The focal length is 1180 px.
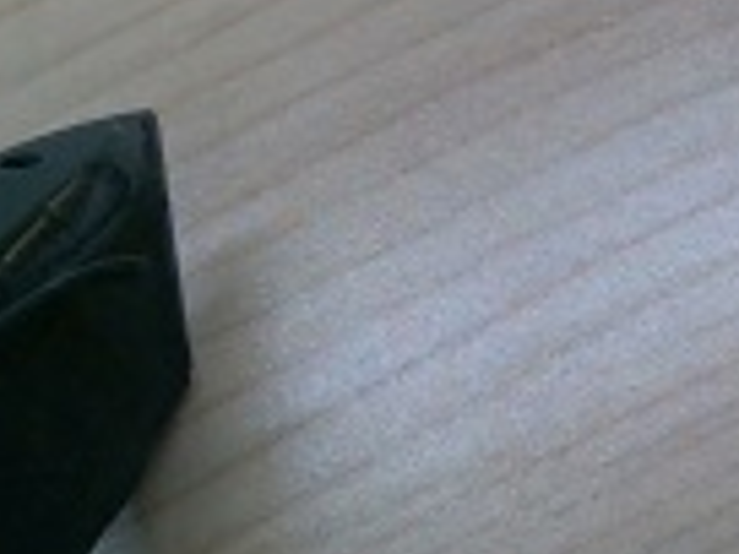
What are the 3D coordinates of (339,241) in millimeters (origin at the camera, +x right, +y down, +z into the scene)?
(-2, -3, 105)

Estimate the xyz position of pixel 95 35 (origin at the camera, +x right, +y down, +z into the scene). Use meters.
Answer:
(-0.025, -0.023, 0.117)

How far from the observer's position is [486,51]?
0.355 ft

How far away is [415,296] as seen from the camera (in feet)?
0.335

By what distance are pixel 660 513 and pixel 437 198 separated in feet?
0.108

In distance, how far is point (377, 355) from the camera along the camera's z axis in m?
0.101

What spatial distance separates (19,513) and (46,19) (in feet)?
0.193

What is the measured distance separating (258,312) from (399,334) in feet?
0.040

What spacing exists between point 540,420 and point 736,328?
1.8 cm

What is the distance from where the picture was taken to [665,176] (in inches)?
3.97

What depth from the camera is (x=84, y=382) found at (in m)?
0.080

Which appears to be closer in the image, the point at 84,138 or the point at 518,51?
the point at 84,138

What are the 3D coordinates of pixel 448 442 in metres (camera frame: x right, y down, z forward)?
(0.007, 0.013, 0.097)

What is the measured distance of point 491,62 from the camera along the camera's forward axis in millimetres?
108

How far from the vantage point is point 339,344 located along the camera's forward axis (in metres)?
0.102

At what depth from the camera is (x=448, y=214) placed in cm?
10.4

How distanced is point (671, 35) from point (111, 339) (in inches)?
2.19

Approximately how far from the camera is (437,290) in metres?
0.102

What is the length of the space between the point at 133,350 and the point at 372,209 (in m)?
0.028
